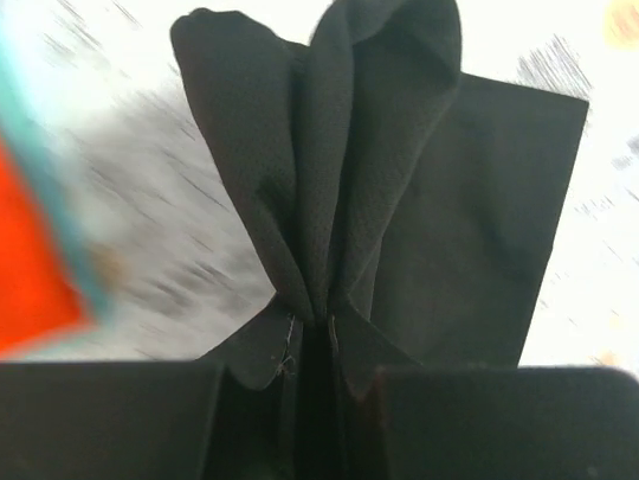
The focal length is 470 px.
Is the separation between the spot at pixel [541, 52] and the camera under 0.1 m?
No

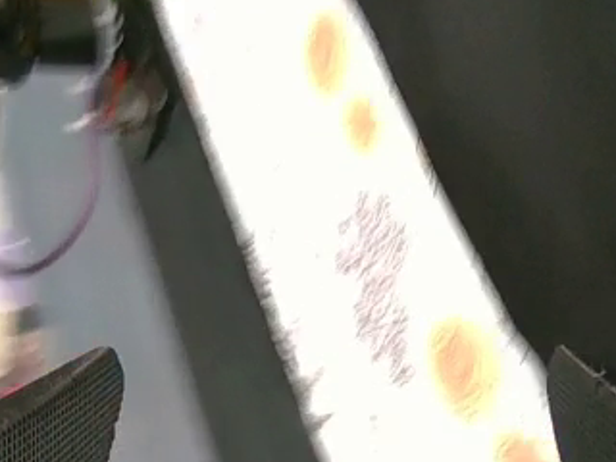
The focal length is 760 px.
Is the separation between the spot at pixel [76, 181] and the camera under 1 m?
Yes

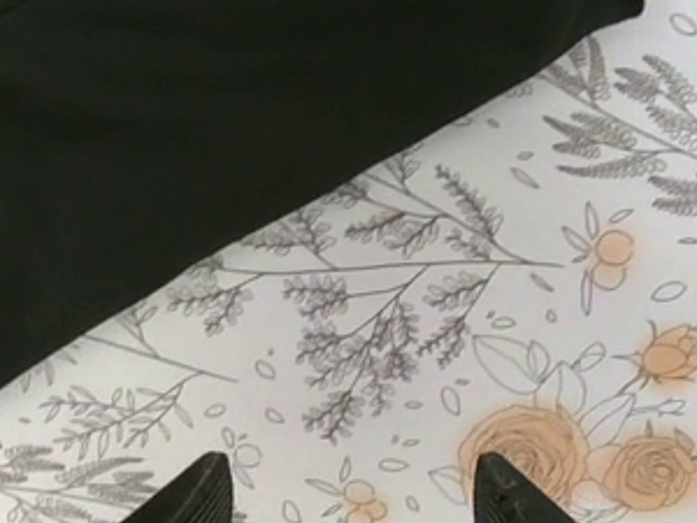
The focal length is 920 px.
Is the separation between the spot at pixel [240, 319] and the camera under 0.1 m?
No

